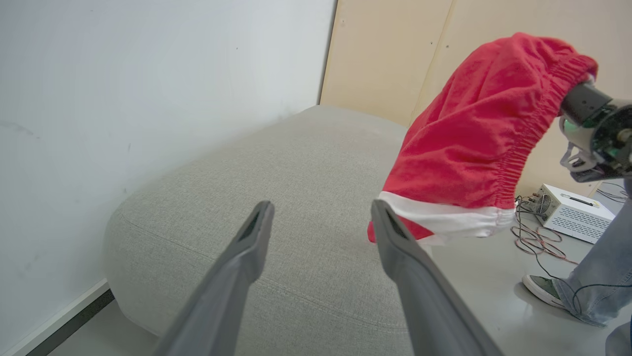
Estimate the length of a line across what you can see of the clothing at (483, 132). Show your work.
True span ≈ 16.3 cm
Endpoints: (425, 237), (538, 37)
Span in pixels = √((538 - 425)² + (237 - 37)²) = 230 px
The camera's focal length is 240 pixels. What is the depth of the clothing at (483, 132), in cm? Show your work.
Depth = focal length × true span / span in pixels = 240 × 16.3 / 230 = 17.0 cm
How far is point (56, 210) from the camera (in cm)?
40.1
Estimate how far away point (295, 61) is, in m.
1.083
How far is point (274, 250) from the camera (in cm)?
34.5
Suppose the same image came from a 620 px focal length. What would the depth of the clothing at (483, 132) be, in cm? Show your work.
Depth = focal length × true span / span in pixels = 620 × 16.3 / 230 = 43.9 cm
